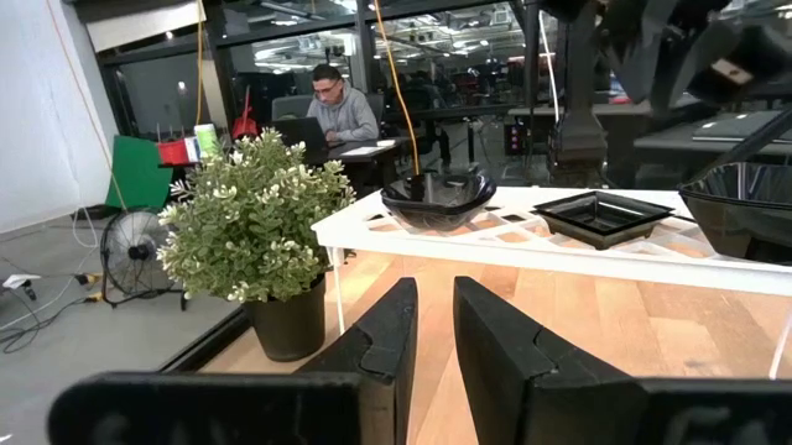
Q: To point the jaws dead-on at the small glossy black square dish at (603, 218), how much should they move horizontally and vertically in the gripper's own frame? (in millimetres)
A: In the gripper's frame, pointing the fingers straight at the small glossy black square dish at (603, 218) calls for a shift of 123 millimetres right and 29 millimetres down.
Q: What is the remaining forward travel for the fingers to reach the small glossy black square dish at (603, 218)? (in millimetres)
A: Roughly 153 millimetres.
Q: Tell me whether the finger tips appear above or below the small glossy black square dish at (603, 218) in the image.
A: In the image, the finger tips are below the small glossy black square dish at (603, 218).
